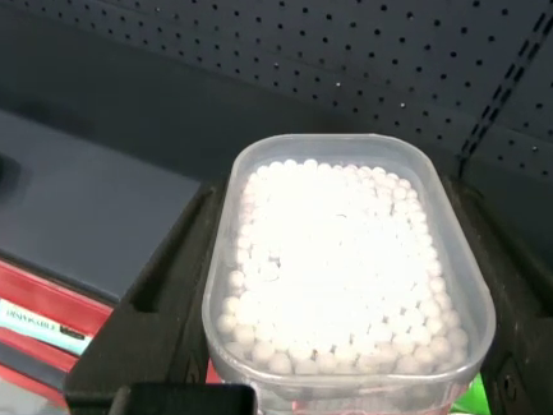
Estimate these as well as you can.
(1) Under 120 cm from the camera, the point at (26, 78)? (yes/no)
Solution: yes
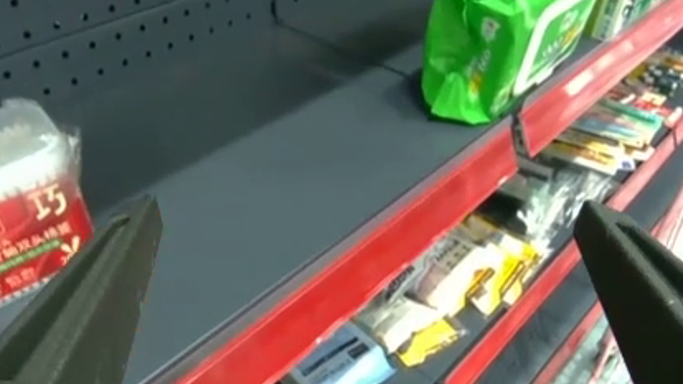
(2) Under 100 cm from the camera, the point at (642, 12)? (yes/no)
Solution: yes
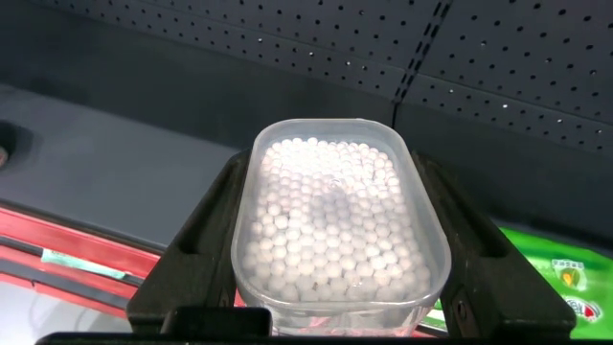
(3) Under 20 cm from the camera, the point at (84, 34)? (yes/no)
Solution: no
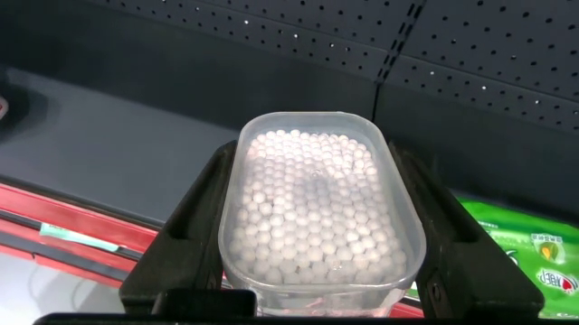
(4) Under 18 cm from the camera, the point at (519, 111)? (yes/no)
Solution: no
